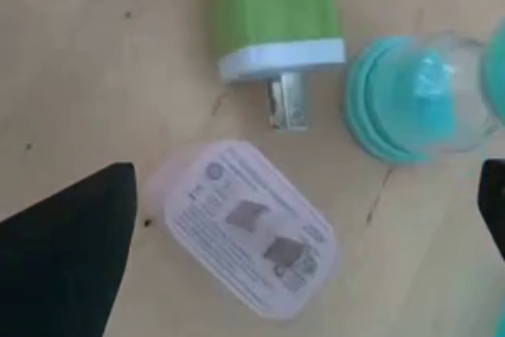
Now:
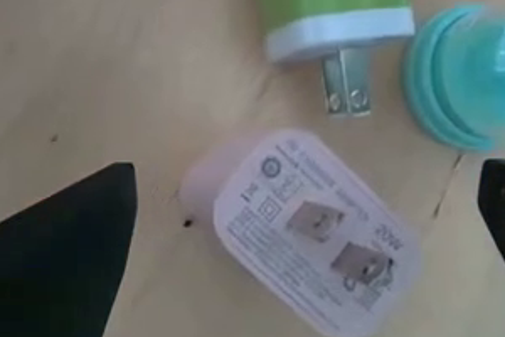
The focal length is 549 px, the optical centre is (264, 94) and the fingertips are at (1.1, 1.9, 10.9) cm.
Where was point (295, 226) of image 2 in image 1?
[233, 221]
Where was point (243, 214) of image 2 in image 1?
[190, 210]
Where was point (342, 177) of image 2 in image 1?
[275, 181]
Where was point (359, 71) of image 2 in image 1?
[298, 92]
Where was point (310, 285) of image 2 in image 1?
[245, 271]
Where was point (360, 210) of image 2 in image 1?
[289, 209]
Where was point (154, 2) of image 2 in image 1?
[122, 28]
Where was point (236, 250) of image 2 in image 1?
[184, 240]
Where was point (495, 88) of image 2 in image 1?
[417, 109]
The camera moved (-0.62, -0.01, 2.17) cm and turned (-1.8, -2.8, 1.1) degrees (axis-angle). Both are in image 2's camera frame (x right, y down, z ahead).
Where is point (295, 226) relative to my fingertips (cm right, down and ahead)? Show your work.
Match in image 1: (233, 221)
Lens distortion: small
Corrected for the turn = (233, 221) rotated by (1.8, 2.8, -1.1) degrees = (262, 203)
Parallax in x = 262 - 295 = -33 px
Pixels from centre = 262 - 264 = -2 px
Depth = (focal length * move right - pixels from centre * move ahead) / parallax = (549 * (-0.62) - (-2) * 2.17) / (-33) = (-340.38 - (-4.34)) / (-33) = -336.04 / (-33) = 10.2 cm
Right of the camera = (x - centre x) * depth / focal length = (295 - 264) * 10.2 / 549 = 0.6 cm
Down from the camera = (y - centre y) * depth / focal length = (226 - 94) * 10.2 / 549 = 2.5 cm
Offset = (right, down, depth) - fingertips = (0.6, 2.5, 10.2) - (1.1, 1.9, 10.9) = (-0.5, 0.6, -0.7) cm
Is that point where the fingertips would close? yes
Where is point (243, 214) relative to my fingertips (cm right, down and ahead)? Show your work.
Match in image 1: (190, 210)
Lens distortion: small
Corrected for the turn = (190, 210) rotated by (1.8, 2.8, -1.1) degrees = (220, 193)
Parallax in x = 220 - 243 = -23 px
Pixels from centre = 220 - 264 = -44 px
Depth = (focal length * move right - pixels from centre * move ahead) / parallax = (549 * (-0.62) - (-44) * 2.17) / (-23) = (-340.38 - (-95.48)) / (-23) = -244.9 / (-23) = 10.6 cm
Right of the camera = (x - centre x) * depth / focal length = (243 - 264) * 10.6 / 549 = -0.4 cm
Down from the camera = (y - centre y) * depth / focal length = (214 - 94) * 10.6 / 549 = 2.3 cm
Offset = (right, down, depth) - fingertips = (-0.4, 2.3, 10.6) - (1.1, 1.9, 10.9) = (-1.5, 0.4, -0.3) cm
Is that point where the fingertips would close? yes
